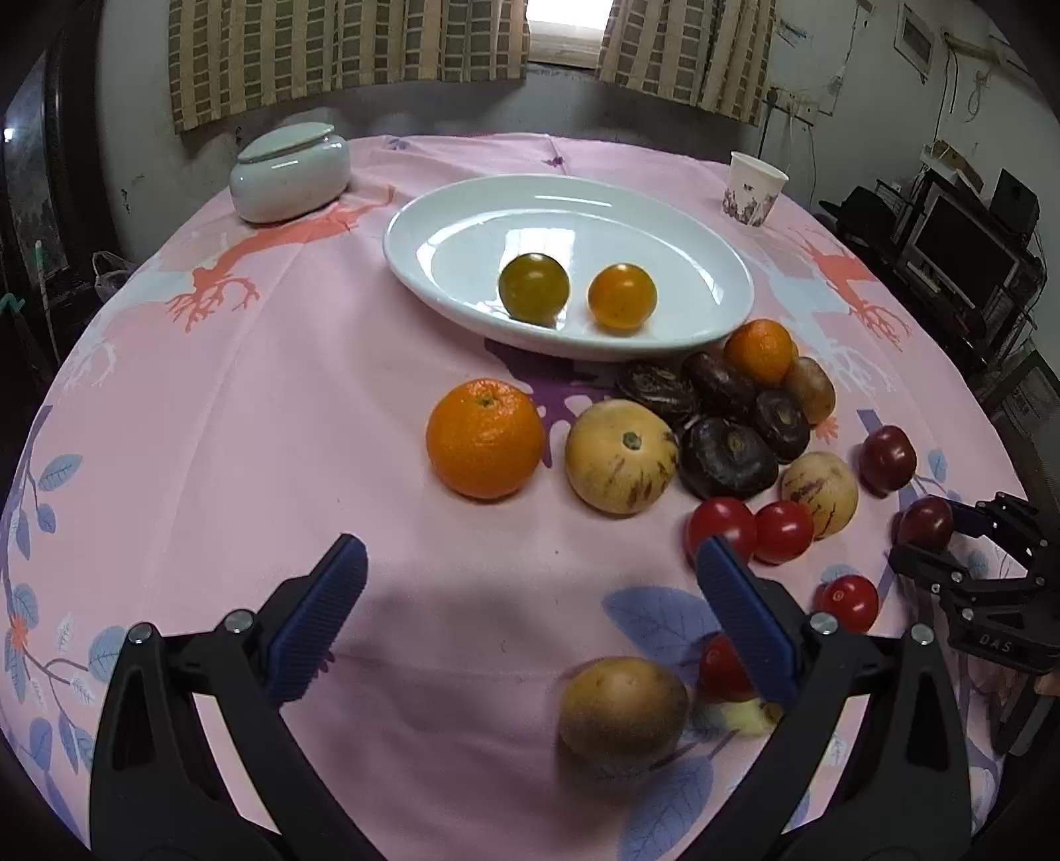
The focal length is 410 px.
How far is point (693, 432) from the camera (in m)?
0.17
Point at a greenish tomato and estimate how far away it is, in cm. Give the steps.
Pixel: (534, 289)
Opposite edges: (498, 280), (568, 297)
Apparent size = √((568 - 498)² + (297 - 280)²) = 72 px
Actual size ≈ 3.9 cm
Distance = focal length · actual size / apparent size = 410 · 3.9 / 72 = 22.2 cm
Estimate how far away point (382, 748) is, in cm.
9.6
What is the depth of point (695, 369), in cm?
18.7
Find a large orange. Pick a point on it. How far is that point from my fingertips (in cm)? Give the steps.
Where the fingertips would meet: pixel (529, 526), depth ≈ 13.1 cm
Large orange: pixel (485, 439), depth ≈ 14.4 cm
Forward = object depth - fingertip depth = 14.4 - 13.1 = 1.3 cm
Right of the fingertips ≈ -1.5 cm
Down from the fingertips ≈ -2.8 cm
Total distance = √(forward² + right² + down²) = √(1.3² + (-1.5)² + (-2.8)²) = 3.4 cm
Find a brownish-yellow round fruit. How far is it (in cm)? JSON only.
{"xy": [623, 707], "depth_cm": 9.4}
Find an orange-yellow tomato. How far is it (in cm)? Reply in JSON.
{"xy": [621, 297], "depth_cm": 20.4}
